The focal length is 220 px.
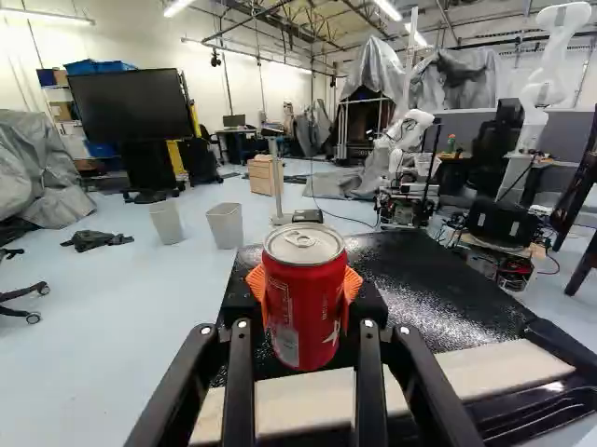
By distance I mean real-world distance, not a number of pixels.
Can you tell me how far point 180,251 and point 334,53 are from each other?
8477 mm

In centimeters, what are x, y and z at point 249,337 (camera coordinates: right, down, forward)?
(-3.1, 5.6, 12.0)

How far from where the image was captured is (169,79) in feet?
9.643

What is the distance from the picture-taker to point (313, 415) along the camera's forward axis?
9.16 inches

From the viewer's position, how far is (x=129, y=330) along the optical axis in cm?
131.6

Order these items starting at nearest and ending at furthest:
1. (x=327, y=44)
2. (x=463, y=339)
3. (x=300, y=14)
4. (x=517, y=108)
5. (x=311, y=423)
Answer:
(x=311, y=423) < (x=463, y=339) < (x=517, y=108) < (x=300, y=14) < (x=327, y=44)

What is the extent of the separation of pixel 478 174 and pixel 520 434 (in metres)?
2.571

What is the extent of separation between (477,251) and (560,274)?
81.0 centimetres

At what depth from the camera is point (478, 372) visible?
0.825 feet

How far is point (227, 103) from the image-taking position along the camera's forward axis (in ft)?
20.941

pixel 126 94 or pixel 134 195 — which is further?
pixel 134 195

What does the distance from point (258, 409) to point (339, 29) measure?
8.993 metres

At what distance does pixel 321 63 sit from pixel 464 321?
367.31 inches

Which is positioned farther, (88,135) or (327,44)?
(327,44)

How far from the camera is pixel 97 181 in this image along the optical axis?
182.90 inches

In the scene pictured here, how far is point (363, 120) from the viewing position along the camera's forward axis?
15.724ft

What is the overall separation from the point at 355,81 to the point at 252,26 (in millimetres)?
3950

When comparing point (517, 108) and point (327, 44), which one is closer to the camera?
point (517, 108)

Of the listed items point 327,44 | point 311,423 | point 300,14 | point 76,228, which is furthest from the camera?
point 327,44

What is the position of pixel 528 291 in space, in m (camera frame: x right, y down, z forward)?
(1.510, 0.398, 1.497)

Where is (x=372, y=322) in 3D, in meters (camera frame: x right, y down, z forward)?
(0.038, 0.053, 0.131)

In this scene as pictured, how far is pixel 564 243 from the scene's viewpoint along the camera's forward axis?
6.569ft

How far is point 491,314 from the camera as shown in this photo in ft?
1.078
